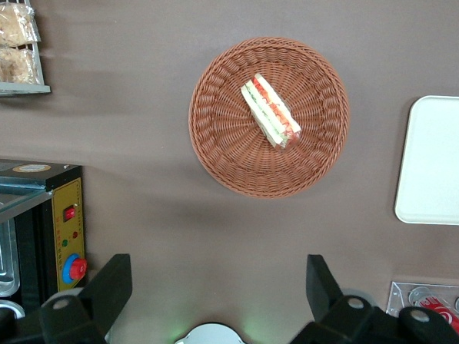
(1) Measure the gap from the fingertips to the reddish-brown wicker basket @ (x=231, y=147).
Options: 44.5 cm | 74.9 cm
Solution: 44.5 cm
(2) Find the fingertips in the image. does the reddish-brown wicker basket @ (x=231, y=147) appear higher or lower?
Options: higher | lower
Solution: higher
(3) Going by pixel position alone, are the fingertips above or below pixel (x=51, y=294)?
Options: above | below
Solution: above
